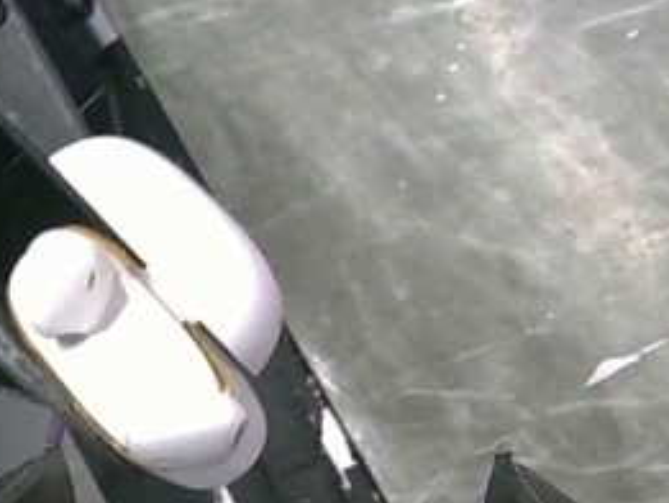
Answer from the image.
### Where along the depth axis is the spot at pixel (301, 191), counting from the camera, in mm? No need to be exact. Answer in a sentence.
Its depth is about 492 millimetres.

### is the spot at pixel (193, 345) further away than 67 millimetres from cam
(yes/no)
Yes

### Estimate, in the real 3D scene, the distance from the spot at pixel (116, 16) to the spot at pixel (621, 468). (in mm) No need to be exact. Answer in a sentence.
I get 336 millimetres.

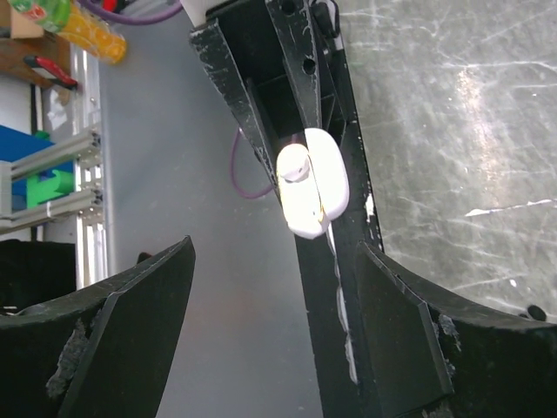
### Where along the depth axis is the spot at pixel (177, 290), counting from the camera, in mm? No need to be exact. Answer in a sentence.
Its depth is about 131 millimetres.

### is the spot at pixel (144, 74) further away than 300 millimetres from cam
(yes/no)
Yes

### Estimate, in the real 3D scene, the distance from the spot at pixel (514, 167) to the spot at pixel (155, 258). (in mm) No need to be exact. Answer in a sentence.
I get 423 millimetres.

